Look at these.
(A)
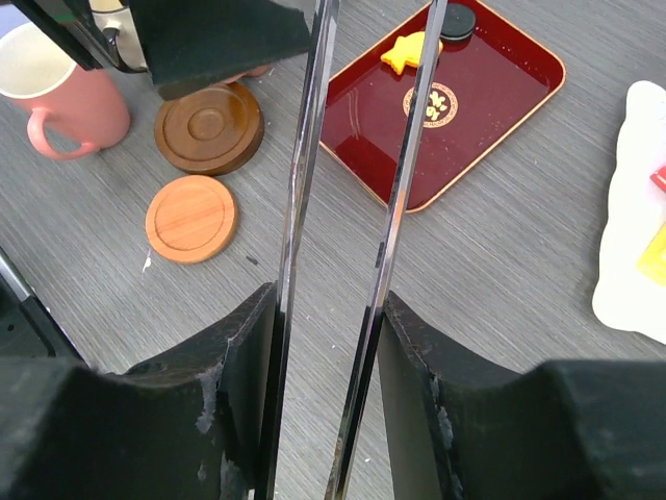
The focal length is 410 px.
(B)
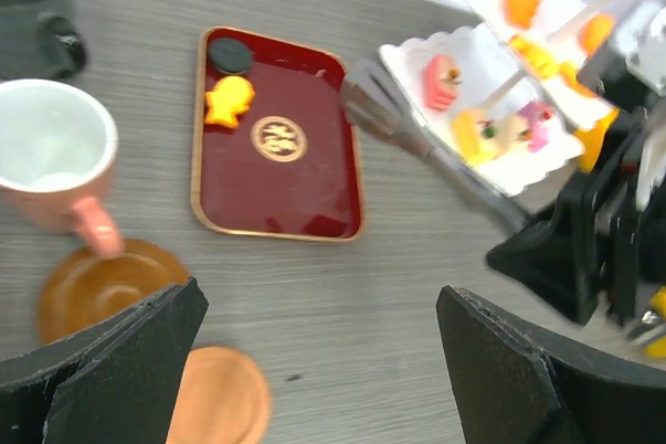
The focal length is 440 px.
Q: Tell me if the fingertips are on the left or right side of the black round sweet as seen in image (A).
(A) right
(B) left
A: B
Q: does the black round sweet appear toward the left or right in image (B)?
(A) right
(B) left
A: B
